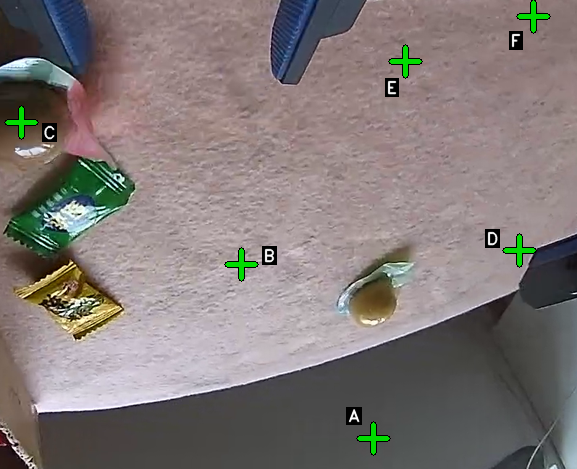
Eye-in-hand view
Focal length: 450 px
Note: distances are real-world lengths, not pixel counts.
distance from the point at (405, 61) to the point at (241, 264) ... 10.8 cm
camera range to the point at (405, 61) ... 15.2 cm
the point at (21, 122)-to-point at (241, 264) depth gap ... 9.9 cm
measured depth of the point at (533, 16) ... 16.0 cm
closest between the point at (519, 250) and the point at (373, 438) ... the point at (519, 250)
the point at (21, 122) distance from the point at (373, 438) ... 70.4 cm
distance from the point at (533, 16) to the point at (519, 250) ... 18.8 cm
